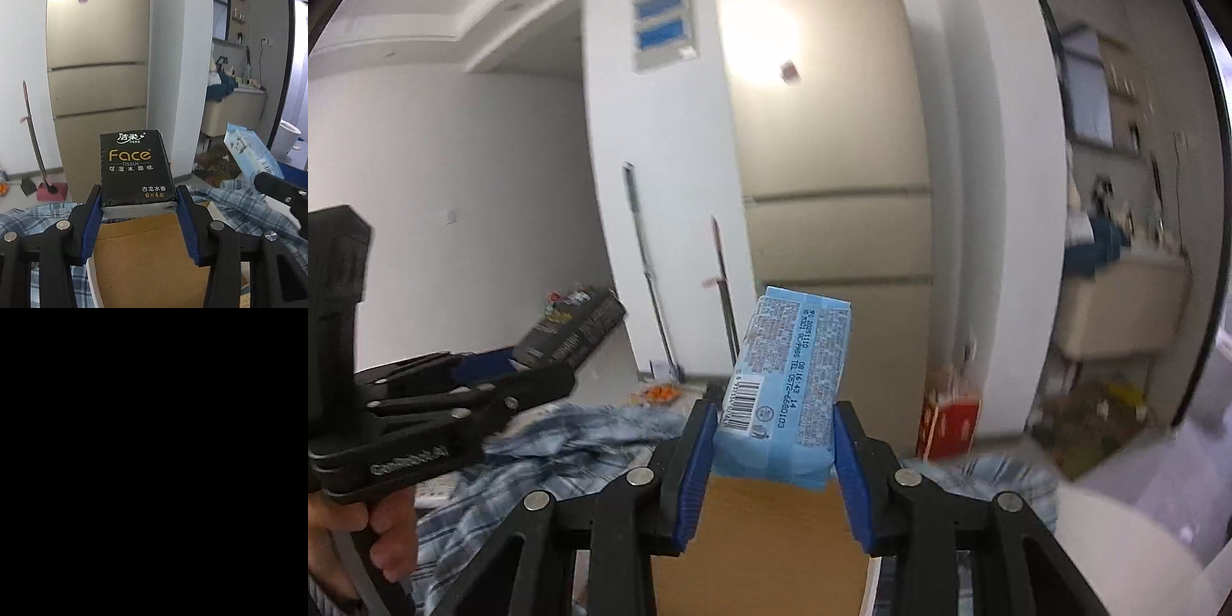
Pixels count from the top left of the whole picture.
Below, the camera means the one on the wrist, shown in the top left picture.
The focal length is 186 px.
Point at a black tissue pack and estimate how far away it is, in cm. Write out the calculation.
Location: (137, 169)
Edges: (101, 176), (170, 171)
Span in the image = √((170 − 101)² + (176 − 171)²) = 69 px
Actual span ≈ 4.6 cm
Depth = focal length × actual span ÷ span in the image = 186 × 4.6 ÷ 69 = 12.4 cm
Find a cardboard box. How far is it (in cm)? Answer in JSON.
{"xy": [140, 240], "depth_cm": 30.2}
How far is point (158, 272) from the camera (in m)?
0.246
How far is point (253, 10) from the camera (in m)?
1.438
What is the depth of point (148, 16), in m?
0.816
